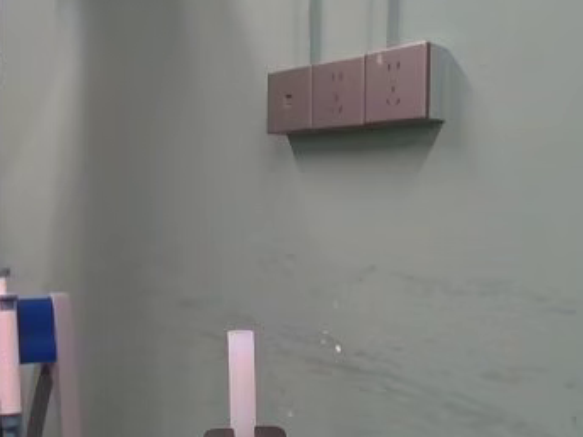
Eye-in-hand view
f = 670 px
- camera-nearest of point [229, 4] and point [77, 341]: Point [229, 4].
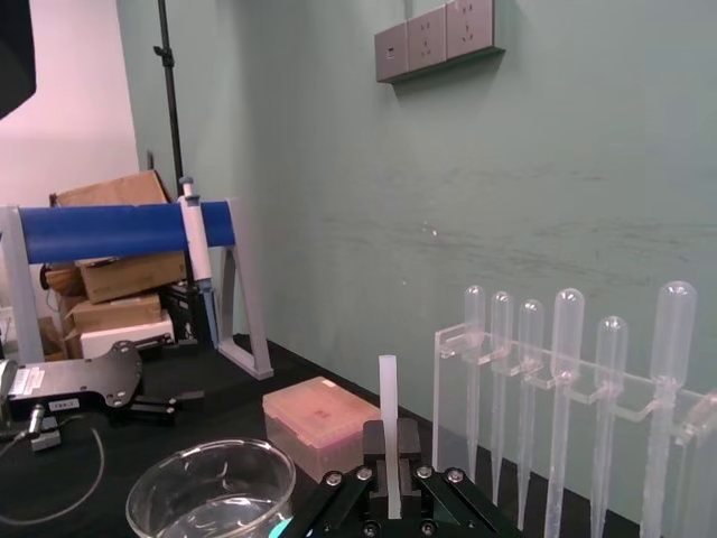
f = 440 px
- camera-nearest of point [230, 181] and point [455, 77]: Point [455, 77].
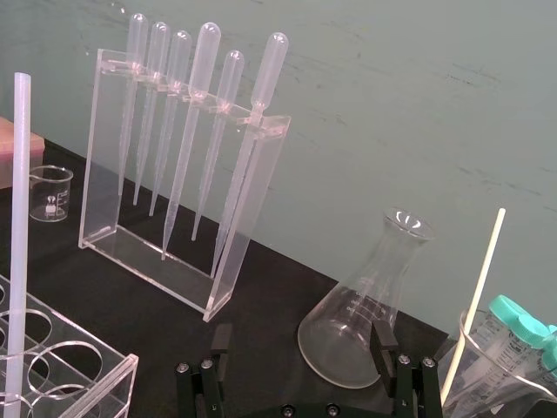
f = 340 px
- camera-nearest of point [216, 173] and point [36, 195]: Point [36, 195].
